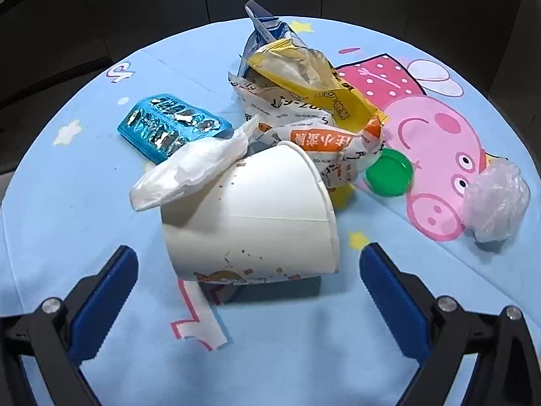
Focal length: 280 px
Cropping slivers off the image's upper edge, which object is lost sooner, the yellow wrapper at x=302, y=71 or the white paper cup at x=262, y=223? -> the yellow wrapper
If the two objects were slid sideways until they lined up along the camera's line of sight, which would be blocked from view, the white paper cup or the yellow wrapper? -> the yellow wrapper
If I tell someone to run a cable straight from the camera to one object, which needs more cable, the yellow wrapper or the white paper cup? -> the yellow wrapper
